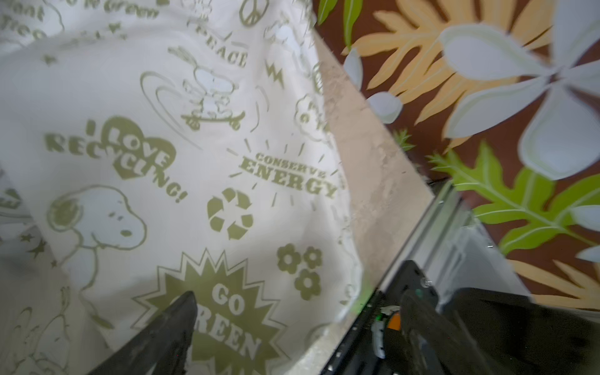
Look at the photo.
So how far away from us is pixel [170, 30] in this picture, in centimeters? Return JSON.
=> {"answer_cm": 19.0}
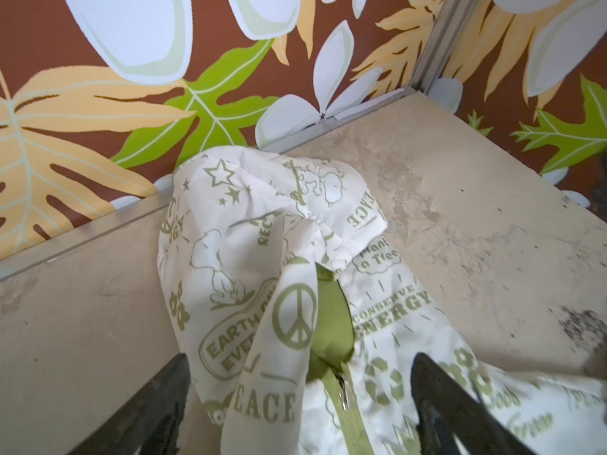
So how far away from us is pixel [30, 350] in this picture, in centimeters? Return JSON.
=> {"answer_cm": 18.5}
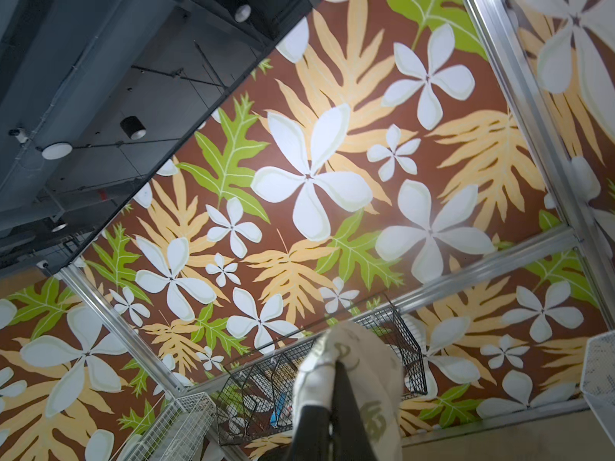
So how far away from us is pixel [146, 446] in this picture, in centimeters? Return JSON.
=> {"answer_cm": 80.5}
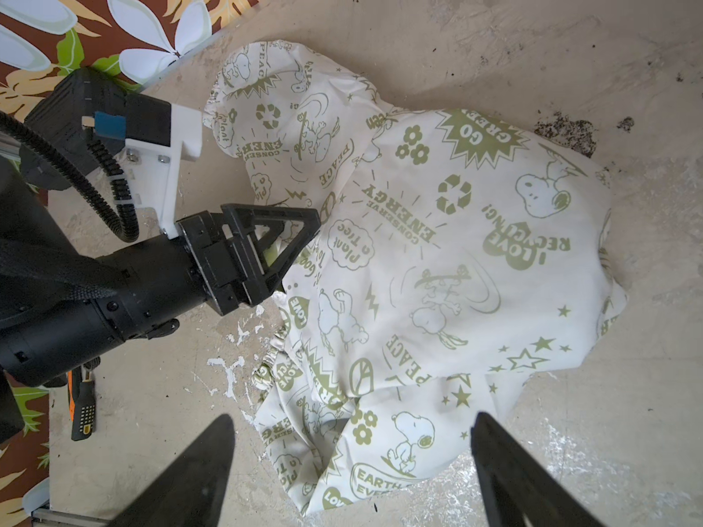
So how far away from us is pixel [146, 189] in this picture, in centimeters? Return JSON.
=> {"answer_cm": 19.6}
